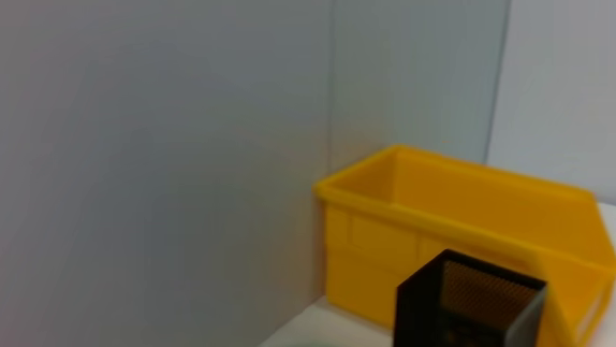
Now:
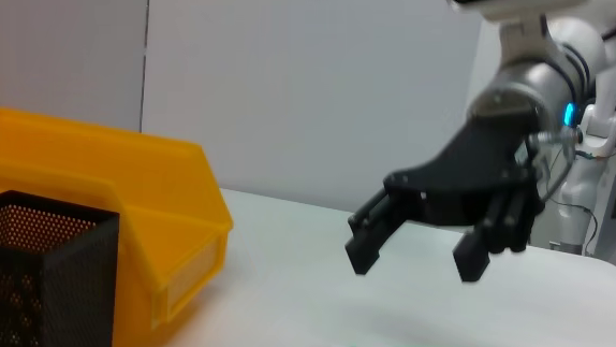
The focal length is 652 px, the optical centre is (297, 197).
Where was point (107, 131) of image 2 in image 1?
[497, 172]
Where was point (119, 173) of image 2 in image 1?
[506, 210]
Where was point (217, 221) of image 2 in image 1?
[605, 264]
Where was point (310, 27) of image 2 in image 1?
out of view
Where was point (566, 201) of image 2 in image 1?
out of view
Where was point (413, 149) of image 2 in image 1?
out of view
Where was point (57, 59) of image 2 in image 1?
[435, 91]
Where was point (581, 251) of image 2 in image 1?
out of view
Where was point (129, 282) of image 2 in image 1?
[543, 332]
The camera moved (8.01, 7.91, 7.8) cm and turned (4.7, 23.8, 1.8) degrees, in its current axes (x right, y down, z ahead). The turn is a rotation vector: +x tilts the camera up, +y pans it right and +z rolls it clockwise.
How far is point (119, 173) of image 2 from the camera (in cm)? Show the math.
Same point in image 1: (506, 210)
Lens distortion: small
Without the rotation = (506, 210) rotated by (-4.7, -23.8, -1.8) degrees = (229, 261)
Parallax in x = 229 - 119 = 110 px
Pixels from centre = 229 - 297 = -68 px
Depth = (focal length * move right - pixels from centre * move ahead) / parallax = (652 * 8.01 - (-68) * 7.8) / 110 = (5222.52 - (-530.4)) / 110 = 5752.92 / 110 = 52.3 cm
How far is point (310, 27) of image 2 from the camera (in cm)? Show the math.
Same point in image 1: out of view, so can't triangulate
Depth by eye ~ 79.5 cm
